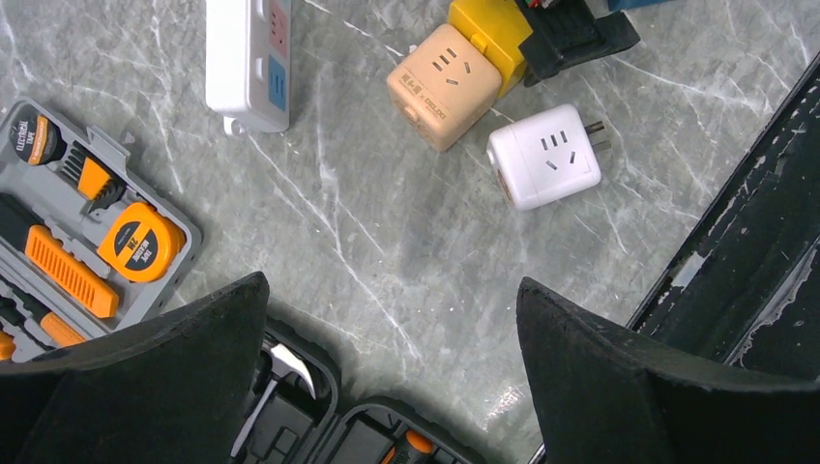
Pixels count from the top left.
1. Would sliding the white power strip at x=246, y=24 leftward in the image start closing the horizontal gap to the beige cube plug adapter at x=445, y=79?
no
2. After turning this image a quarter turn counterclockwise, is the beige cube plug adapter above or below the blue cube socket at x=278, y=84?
above
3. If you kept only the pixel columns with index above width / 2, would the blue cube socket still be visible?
no
